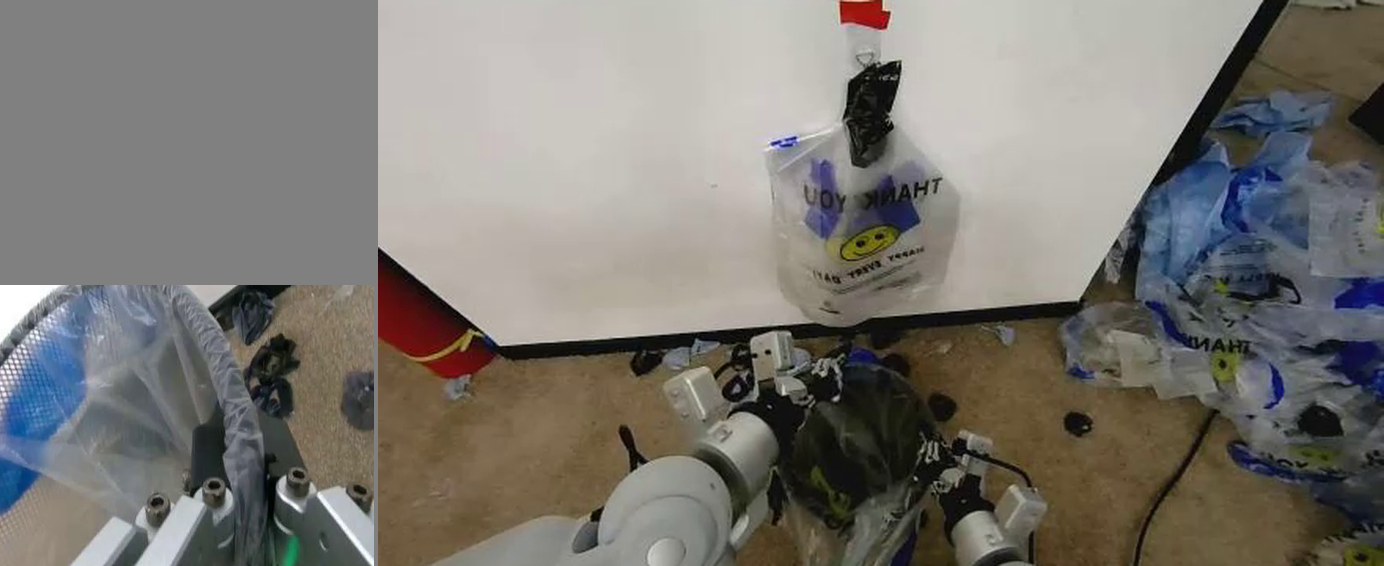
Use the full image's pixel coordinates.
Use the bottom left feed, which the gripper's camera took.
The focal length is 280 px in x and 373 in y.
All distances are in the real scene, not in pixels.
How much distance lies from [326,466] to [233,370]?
0.267m

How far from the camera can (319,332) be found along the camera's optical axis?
388 millimetres

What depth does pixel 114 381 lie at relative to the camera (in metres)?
0.182

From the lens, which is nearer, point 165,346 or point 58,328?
point 165,346

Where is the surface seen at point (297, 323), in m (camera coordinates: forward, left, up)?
(0.416, -0.171, 0.118)

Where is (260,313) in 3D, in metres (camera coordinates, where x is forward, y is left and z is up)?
(0.447, -0.121, 0.137)

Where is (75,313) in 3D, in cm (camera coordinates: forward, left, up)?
(16.8, 6.6, 5.0)

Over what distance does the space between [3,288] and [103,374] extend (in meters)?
0.363

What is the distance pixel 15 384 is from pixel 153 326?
0.107 m

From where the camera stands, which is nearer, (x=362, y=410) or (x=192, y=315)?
(x=192, y=315)

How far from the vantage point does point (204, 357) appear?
4.51 inches

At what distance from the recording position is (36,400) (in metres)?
0.197

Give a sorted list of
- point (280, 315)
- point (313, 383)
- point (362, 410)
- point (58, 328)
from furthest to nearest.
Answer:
point (280, 315)
point (313, 383)
point (362, 410)
point (58, 328)

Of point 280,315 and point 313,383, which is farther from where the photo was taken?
point 280,315

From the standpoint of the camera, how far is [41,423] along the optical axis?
0.201 m

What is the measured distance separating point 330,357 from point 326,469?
122 mm

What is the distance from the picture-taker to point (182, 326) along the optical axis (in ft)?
0.422

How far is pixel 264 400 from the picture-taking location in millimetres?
405

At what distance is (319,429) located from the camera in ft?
1.121

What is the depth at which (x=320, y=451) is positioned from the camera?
33.1 cm

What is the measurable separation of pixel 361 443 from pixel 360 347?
0.335ft

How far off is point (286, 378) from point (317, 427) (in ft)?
0.249

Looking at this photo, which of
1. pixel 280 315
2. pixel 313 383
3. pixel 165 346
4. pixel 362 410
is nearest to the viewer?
pixel 165 346
